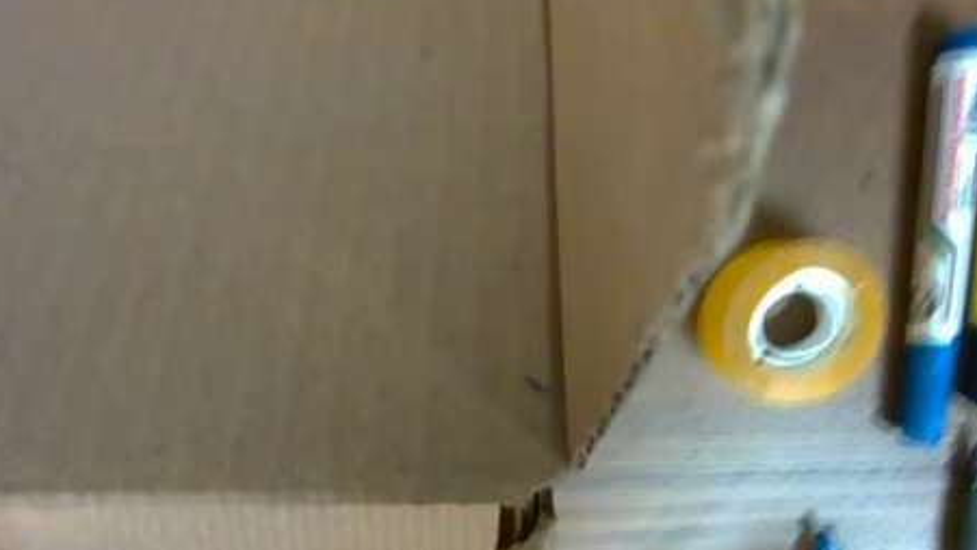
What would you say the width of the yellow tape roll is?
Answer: 6.3 centimeters
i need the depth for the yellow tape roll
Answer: 23.2 centimeters
